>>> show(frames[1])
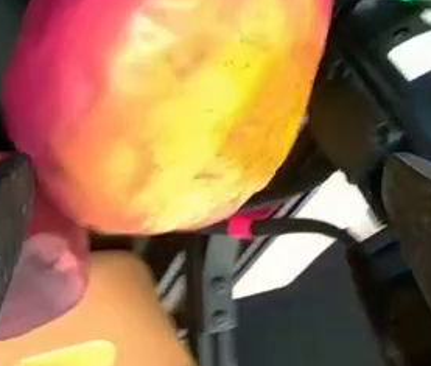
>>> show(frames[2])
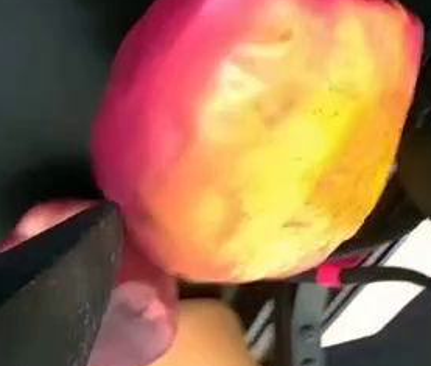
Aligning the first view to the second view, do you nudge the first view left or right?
right

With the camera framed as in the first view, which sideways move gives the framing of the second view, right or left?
left

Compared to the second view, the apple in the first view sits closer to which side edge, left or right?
left

